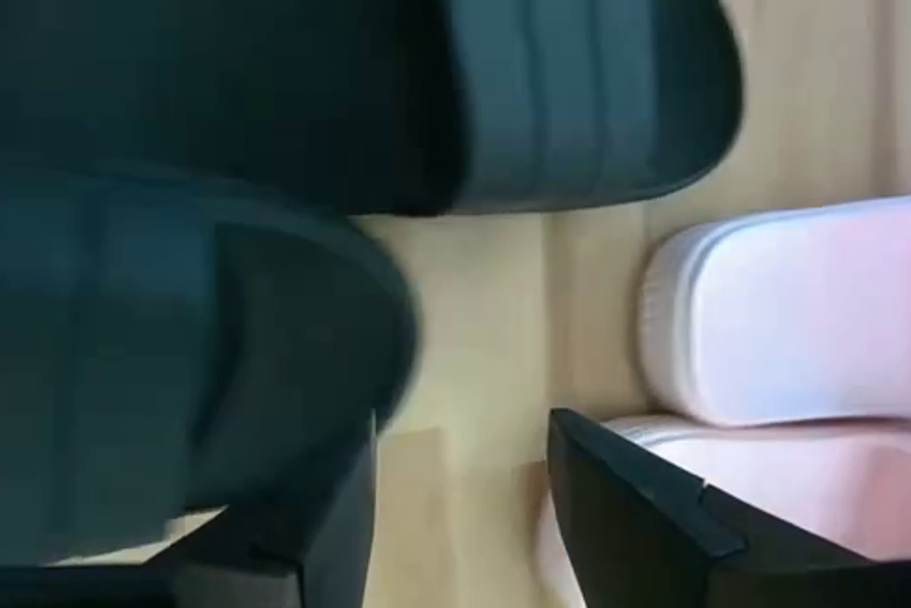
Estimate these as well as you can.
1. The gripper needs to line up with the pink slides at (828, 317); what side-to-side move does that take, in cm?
right by 14.7
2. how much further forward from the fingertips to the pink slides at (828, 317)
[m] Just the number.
0.123
